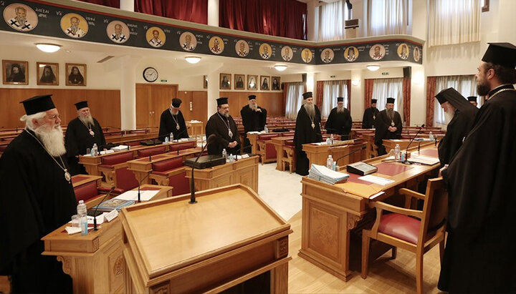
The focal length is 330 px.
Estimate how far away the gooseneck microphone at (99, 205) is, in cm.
242.2
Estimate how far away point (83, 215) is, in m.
2.448
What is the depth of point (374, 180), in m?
3.613
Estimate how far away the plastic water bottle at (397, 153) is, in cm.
484.4
